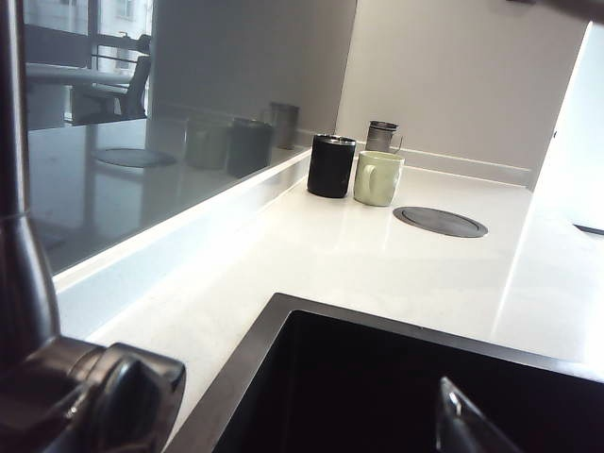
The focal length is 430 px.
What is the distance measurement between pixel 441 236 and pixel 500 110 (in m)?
0.68

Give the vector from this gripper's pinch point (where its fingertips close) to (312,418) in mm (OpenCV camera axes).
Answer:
(12, 146, 319)

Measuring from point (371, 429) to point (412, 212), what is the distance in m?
0.48

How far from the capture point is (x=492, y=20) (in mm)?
1153

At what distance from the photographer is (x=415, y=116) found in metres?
1.26

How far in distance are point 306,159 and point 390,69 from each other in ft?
1.57

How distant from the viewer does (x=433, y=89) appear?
4.041 feet

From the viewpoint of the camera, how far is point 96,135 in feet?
1.04

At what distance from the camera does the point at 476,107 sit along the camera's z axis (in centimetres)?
121.9

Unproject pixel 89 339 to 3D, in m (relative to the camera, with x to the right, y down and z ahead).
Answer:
(-0.169, 0.085, 0.329)

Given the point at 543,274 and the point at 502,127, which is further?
the point at 502,127

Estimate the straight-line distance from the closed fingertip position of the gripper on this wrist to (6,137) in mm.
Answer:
125

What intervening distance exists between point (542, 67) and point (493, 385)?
1.08 meters

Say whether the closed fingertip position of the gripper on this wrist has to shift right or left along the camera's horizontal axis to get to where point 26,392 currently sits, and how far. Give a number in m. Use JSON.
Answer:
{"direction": "left", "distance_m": 0.095}

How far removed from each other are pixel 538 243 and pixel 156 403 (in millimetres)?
744

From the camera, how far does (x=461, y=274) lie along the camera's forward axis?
562 millimetres

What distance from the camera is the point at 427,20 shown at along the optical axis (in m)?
1.19

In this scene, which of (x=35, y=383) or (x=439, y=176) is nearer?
(x=35, y=383)

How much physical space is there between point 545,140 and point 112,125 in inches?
47.31

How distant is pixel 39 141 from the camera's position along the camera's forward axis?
10.58 inches

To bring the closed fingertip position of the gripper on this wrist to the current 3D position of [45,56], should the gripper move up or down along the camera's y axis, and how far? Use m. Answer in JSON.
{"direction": "up", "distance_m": 0.141}

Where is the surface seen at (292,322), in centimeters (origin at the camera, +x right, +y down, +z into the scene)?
(-1.6, 8.6, 39.1)

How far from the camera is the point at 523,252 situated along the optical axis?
27.07 inches

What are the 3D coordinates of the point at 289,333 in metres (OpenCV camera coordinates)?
(-0.019, 0.095, 0.384)

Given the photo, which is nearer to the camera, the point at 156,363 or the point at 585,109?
the point at 156,363

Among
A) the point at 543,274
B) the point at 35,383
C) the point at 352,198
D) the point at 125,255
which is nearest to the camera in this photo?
the point at 35,383

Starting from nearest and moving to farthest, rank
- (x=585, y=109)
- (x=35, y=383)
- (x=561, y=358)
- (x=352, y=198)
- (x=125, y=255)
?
1. (x=35, y=383)
2. (x=125, y=255)
3. (x=561, y=358)
4. (x=352, y=198)
5. (x=585, y=109)
